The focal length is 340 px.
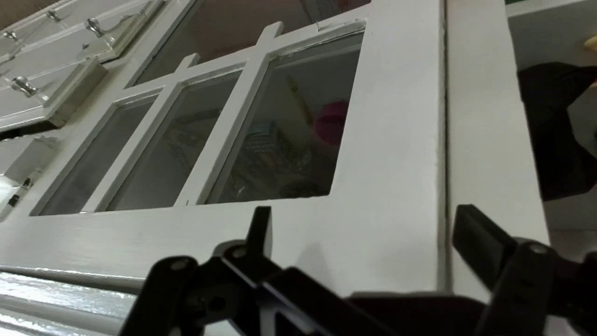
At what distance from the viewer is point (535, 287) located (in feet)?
0.29

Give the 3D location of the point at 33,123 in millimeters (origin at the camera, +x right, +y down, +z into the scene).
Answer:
(-406, -71, 519)

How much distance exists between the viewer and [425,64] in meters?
0.23

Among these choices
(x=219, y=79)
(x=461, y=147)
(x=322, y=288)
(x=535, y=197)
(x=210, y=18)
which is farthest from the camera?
(x=210, y=18)

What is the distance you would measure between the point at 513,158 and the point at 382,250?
0.316 ft

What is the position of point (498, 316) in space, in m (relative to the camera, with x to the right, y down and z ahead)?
(0.044, 0.033, 0.076)

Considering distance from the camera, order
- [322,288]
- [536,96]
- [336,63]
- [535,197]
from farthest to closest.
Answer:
[336,63], [536,96], [535,197], [322,288]

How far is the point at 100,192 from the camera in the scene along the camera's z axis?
34.2cm

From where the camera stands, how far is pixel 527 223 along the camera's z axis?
172mm

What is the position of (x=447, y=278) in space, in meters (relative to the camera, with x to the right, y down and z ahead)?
(0.071, 0.053, 0.167)

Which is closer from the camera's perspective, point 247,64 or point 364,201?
point 364,201

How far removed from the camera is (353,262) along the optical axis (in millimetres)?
171

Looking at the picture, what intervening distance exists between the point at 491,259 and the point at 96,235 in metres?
0.29

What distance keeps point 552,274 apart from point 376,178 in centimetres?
10.5

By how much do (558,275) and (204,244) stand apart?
18.8cm

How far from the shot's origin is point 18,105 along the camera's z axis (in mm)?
556

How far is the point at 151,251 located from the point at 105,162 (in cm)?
25.4

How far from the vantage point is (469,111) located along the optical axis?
0.23m

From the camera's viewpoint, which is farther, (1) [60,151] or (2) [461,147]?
(1) [60,151]

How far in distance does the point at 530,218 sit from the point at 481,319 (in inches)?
4.87

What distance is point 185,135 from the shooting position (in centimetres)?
38.9

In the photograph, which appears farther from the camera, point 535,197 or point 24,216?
point 24,216

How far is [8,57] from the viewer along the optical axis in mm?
1007
